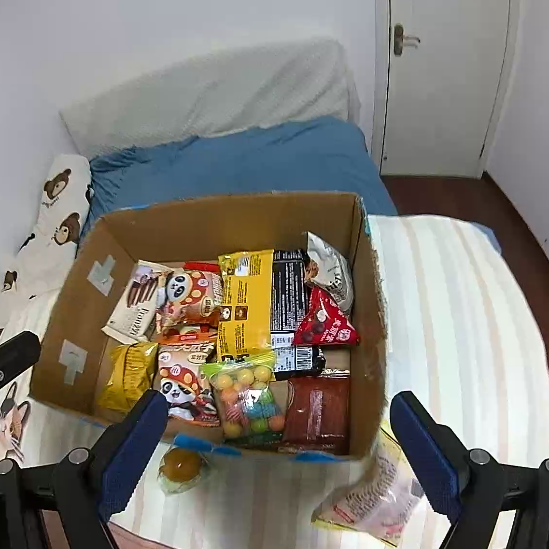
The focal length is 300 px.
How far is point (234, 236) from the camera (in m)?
0.343
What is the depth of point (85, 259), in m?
0.312
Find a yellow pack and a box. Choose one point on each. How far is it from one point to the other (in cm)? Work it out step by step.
Yellow pack: at (246, 272), depth ≈ 32.4 cm
Box: at (72, 370), depth ≈ 28.8 cm
Gap across the image ≈ 23.9 cm
Depth gap = 32.4 - 28.8 = 3.6 cm
Total distance = sqrt(gap across the image^2 + depth gap^2) = sqrt(23.9^2 + 3.6^2) = 24.2 cm
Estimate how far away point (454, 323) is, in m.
0.292
